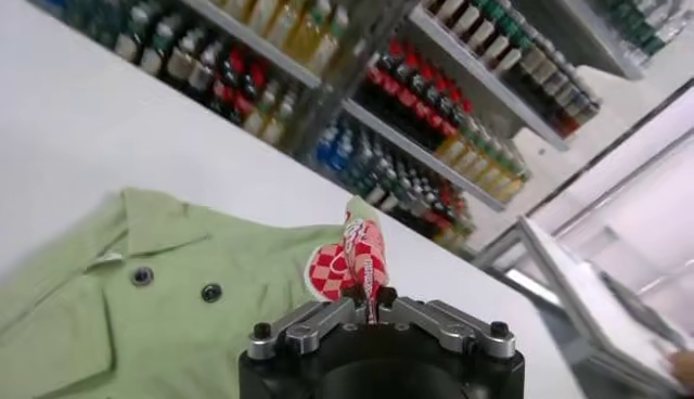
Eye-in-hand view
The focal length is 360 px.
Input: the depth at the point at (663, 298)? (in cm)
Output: 302.3 centimetres
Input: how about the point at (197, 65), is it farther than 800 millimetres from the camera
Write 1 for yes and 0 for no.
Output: 1
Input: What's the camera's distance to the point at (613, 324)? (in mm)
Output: 1135 millimetres
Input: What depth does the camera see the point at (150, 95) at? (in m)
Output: 0.448 metres
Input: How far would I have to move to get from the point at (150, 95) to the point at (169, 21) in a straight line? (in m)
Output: 0.881 metres
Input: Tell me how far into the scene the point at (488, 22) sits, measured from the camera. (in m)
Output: 1.175 metres
